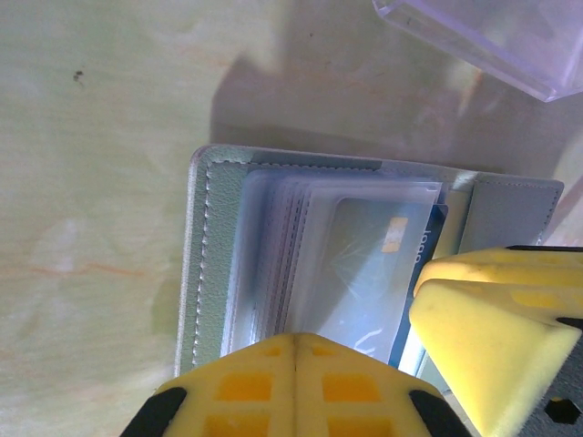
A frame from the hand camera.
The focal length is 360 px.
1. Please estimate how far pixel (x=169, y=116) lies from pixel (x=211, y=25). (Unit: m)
0.021
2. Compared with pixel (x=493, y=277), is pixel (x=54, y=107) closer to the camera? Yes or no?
Yes
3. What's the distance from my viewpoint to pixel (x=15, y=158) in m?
0.063
